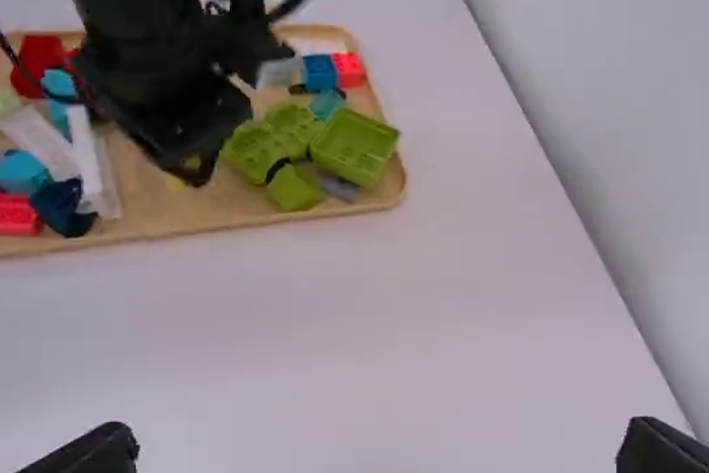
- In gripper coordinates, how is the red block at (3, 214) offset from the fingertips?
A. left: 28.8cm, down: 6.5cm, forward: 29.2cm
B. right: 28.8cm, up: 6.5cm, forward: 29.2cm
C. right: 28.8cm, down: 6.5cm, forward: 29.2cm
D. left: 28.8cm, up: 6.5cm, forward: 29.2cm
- A
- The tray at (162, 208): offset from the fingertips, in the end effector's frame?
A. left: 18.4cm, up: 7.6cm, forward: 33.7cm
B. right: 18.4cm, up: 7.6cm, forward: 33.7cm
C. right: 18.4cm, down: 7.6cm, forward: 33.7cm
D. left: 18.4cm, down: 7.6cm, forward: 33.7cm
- D
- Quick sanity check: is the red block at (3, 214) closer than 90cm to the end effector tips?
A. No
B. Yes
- B
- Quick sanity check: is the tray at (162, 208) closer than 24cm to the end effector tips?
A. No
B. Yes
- A
